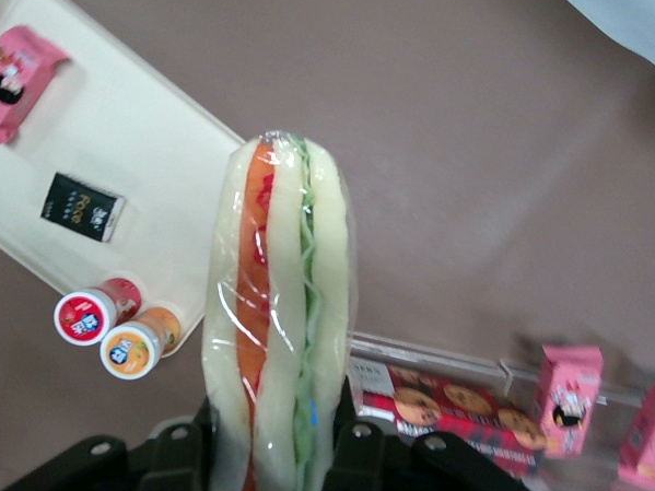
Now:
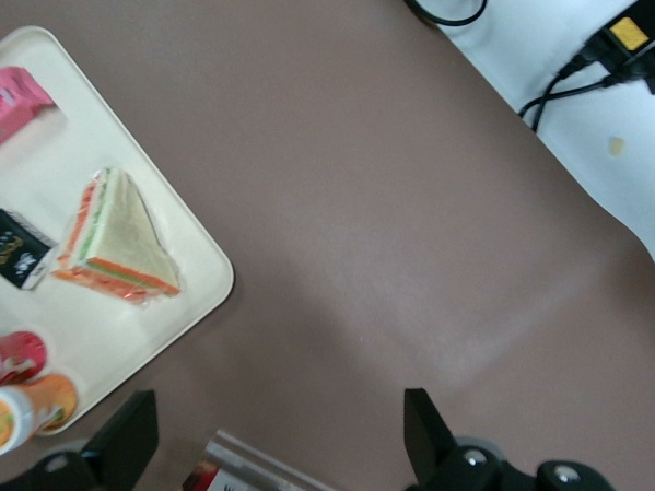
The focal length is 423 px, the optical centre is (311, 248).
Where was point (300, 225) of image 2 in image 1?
[338, 124]
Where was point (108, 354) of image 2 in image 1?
[195, 280]
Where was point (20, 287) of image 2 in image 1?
[99, 240]
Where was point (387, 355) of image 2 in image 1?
[440, 224]
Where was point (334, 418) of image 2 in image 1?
[404, 287]
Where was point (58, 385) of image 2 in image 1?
[162, 315]
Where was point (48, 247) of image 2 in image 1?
[114, 198]
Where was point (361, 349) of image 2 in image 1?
[416, 224]
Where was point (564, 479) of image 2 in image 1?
on the gripper
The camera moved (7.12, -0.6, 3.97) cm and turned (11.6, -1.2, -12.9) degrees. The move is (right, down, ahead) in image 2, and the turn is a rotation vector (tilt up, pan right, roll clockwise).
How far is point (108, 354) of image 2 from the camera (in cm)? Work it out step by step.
In image 1: (195, 280)
Lens distortion: small
Corrected for the turn = (195, 280) rotated by (-11.6, 1.2, 12.9) degrees = (187, 341)
Parallax in x = 187 - 108 = 79 px
Pixels from centre = 187 - 311 = -124 px
Depth = (focal length * move right - pixels from centre * move ahead) / parallax = (423 * 7.12 - (-124) * 3.97) / 79 = (3011.76 - (-492.28)) / 79 = 3504.04 / 79 = 44.4 cm
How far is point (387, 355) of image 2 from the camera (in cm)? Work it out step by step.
In image 1: (440, 224)
Lens distortion: small
Corrected for the turn = (440, 224) rotated by (-11.6, 1.2, 12.9) degrees = (444, 341)
Parallax in x = 444 - 387 = 57 px
Pixels from centre = 444 - 311 = 133 px
Depth = (focal length * move right - pixels from centre * move ahead) / parallax = (423 * 7.12 - 133 * 3.97) / 57 = (3011.76 - 528.01) / 57 = 2483.75 / 57 = 43.6 cm
